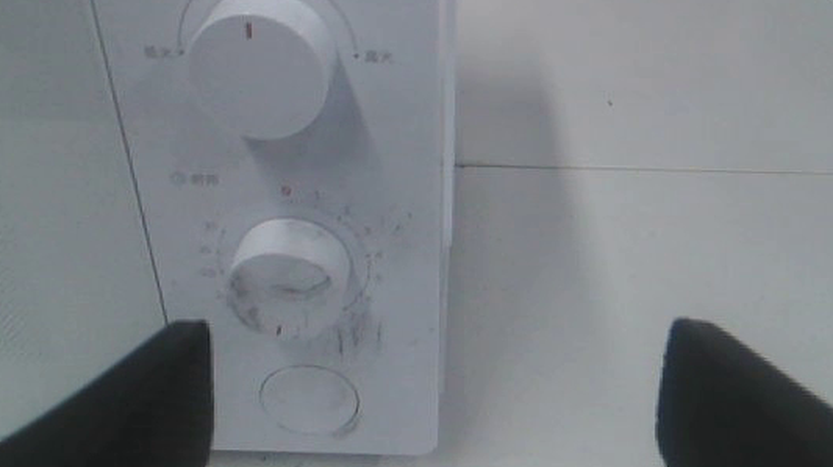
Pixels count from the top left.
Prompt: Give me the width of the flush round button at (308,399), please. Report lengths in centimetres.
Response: 3.5

